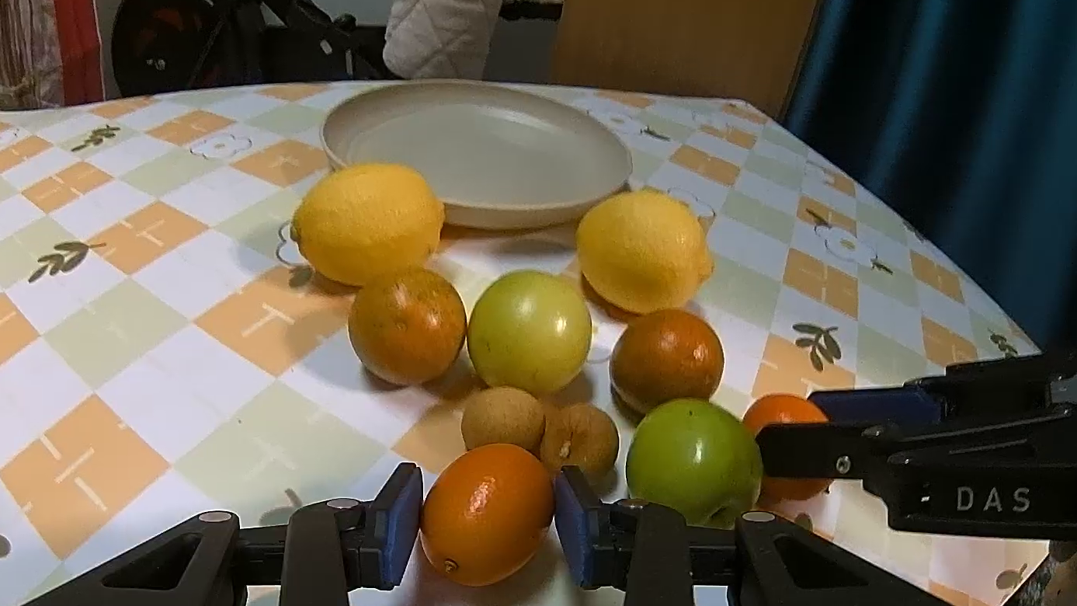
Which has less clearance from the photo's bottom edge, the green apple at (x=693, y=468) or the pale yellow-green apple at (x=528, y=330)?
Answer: the green apple
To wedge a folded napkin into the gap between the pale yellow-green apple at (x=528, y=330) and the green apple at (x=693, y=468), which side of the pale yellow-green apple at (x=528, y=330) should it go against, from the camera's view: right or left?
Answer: right
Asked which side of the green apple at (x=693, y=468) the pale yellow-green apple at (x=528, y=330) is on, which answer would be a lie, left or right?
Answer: right
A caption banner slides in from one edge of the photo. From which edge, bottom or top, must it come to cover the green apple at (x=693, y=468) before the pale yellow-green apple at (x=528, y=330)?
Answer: bottom
